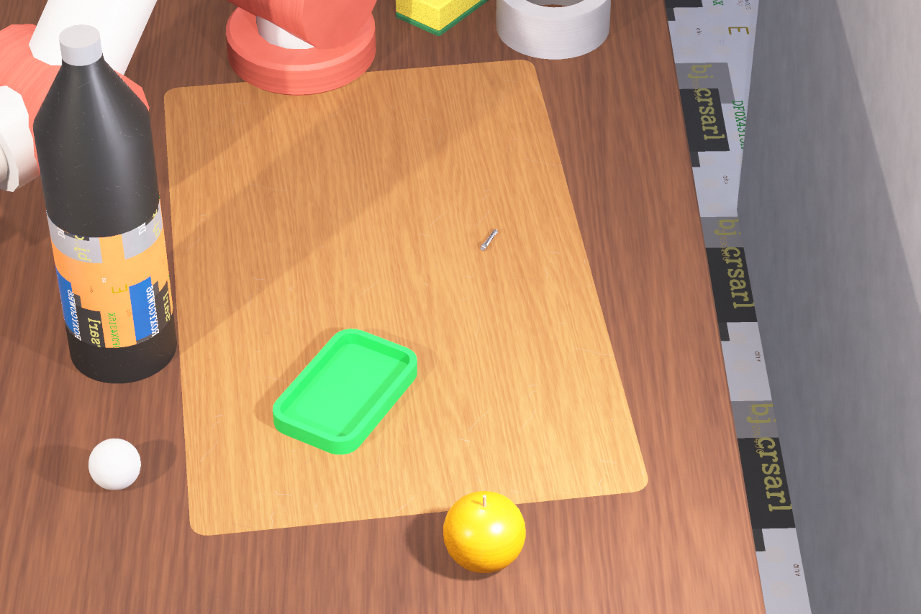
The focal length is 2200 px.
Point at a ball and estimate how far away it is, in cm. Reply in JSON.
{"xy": [114, 464], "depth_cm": 167.4}
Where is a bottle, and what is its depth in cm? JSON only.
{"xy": [104, 216], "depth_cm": 167.2}
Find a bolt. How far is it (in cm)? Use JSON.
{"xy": [488, 241], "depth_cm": 191.3}
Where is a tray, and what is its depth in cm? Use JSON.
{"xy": [345, 391], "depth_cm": 177.7}
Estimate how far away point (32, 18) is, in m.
2.176
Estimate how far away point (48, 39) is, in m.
1.831
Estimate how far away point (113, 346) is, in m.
1.761
